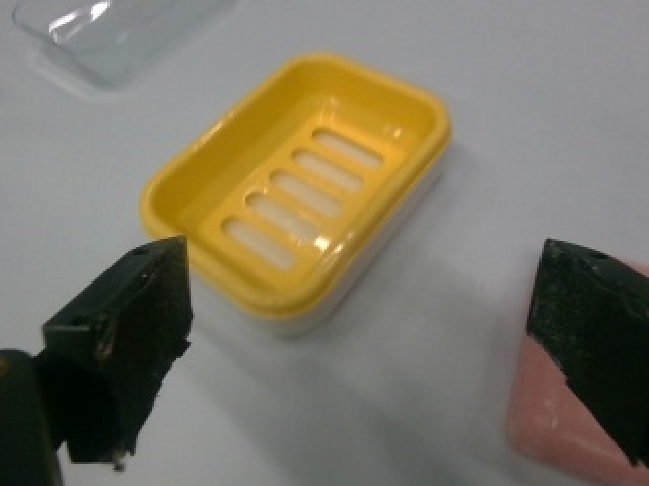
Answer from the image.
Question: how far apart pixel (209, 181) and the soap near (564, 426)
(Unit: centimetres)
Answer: 17.1

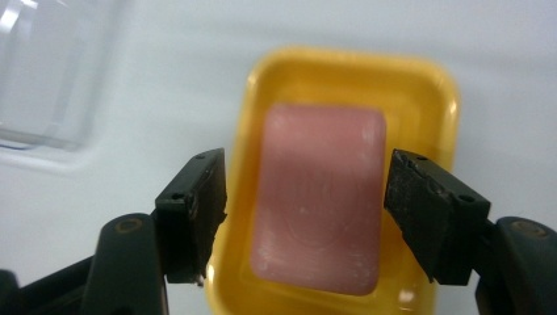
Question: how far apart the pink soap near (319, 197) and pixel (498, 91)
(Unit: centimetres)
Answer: 11.6

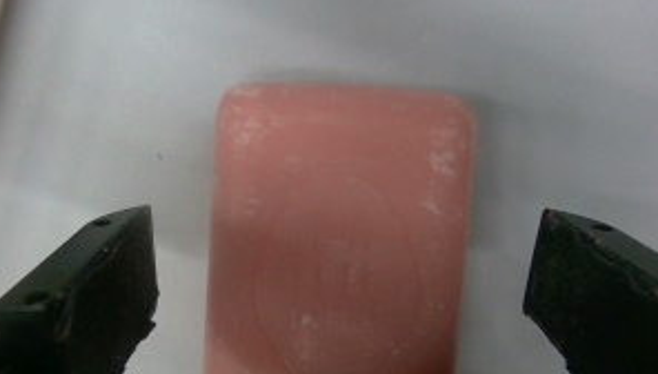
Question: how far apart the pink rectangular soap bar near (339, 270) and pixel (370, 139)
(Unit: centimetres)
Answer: 2.7

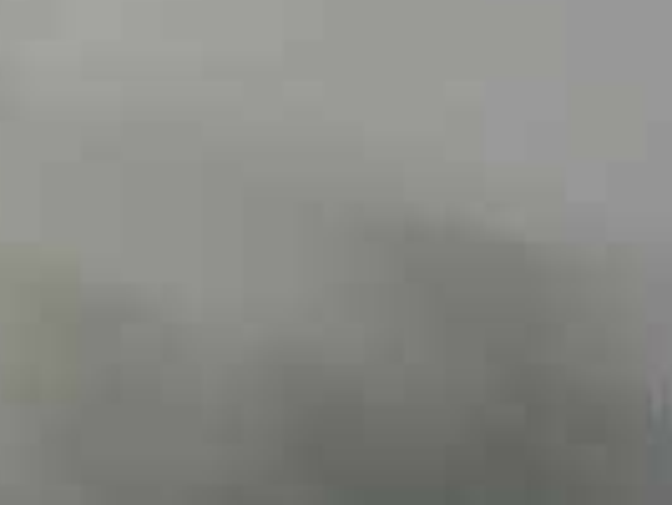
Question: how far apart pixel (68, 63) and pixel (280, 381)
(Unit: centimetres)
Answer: 6.9

